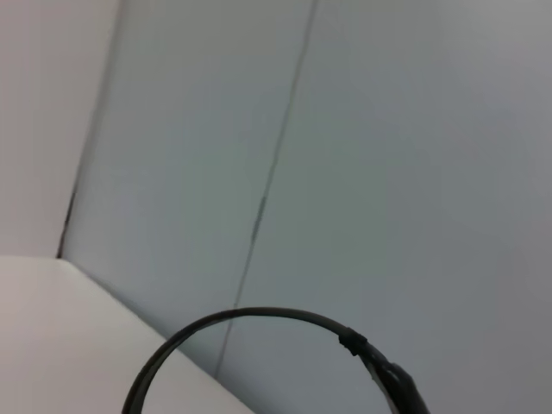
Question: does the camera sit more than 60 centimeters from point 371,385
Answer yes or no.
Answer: no

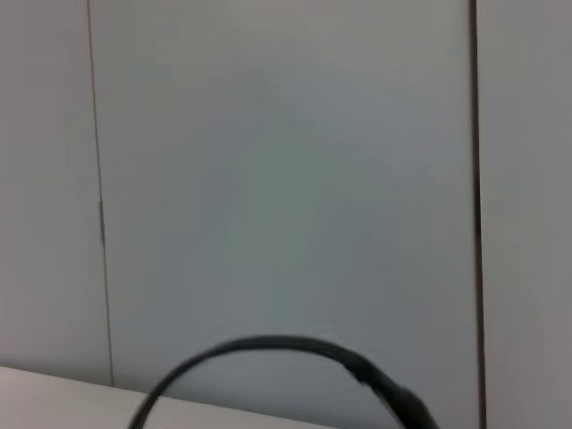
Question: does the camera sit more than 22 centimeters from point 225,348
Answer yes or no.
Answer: yes

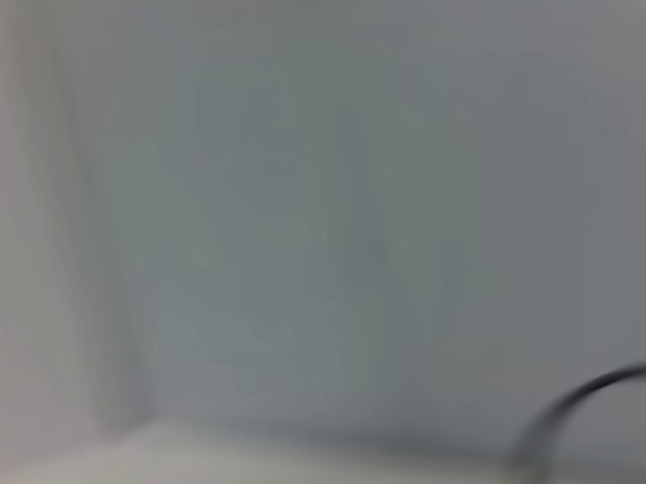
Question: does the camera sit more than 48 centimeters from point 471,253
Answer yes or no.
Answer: yes

